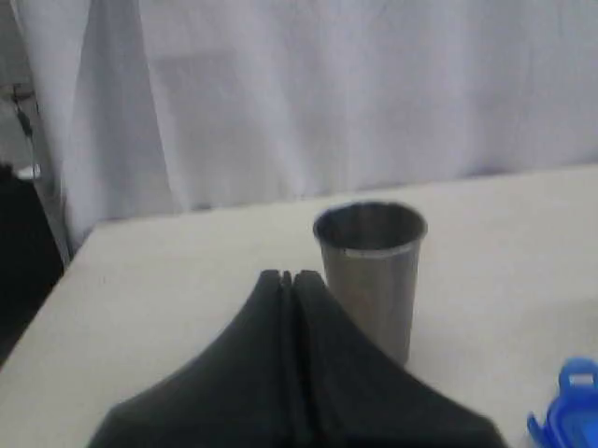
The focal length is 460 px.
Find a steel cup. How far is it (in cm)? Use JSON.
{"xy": [374, 266], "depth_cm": 33.5}
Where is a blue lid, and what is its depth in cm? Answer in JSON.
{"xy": [567, 412], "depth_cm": 32.7}
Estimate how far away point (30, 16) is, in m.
0.571
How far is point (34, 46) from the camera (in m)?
0.585
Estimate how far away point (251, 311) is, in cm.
9.2
